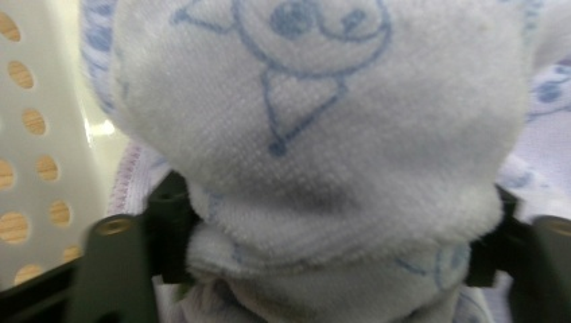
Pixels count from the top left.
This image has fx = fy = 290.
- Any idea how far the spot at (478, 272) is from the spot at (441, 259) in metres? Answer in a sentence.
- The segment joining the spot at (478, 272) and the spot at (441, 259) has a length of 0.02 metres.
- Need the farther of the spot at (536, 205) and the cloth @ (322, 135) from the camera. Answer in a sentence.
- In this photo, of the spot at (536, 205) and the cloth @ (322, 135), the more distant one is the spot at (536, 205).
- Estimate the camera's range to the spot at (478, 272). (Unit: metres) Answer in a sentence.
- The range from the camera to the spot at (478, 272) is 0.08 metres.
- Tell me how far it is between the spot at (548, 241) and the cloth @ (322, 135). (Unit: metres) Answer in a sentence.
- From the spot at (548, 241) to the cloth @ (322, 135) it is 0.06 metres.
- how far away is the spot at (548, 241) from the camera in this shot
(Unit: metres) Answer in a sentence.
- The z-distance from the camera to the spot at (548, 241) is 0.07 metres.
